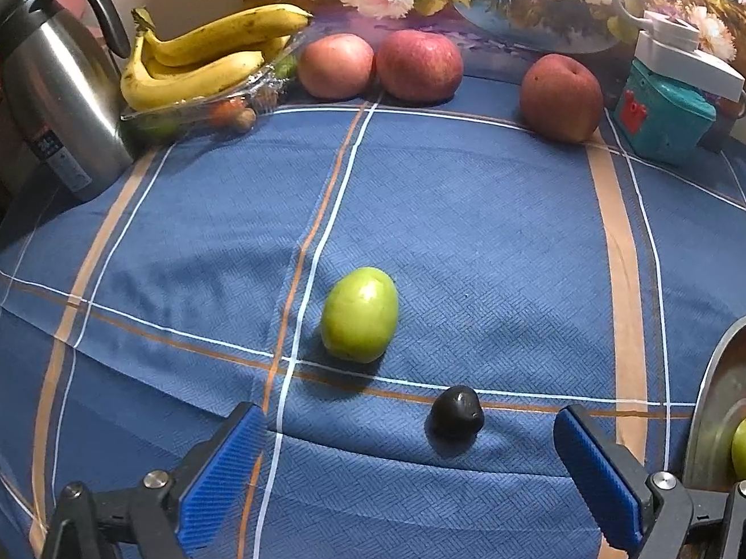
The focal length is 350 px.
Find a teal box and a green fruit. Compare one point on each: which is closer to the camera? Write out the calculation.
Teal box: pixel (664, 116), depth ≈ 21.5 cm
Green fruit: pixel (358, 327), depth ≈ 16.5 cm
Depths: 16.5 < 21.5
Closer to the camera: green fruit
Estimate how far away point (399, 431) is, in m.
0.173
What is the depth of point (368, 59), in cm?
26.0
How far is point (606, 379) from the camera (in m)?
0.181
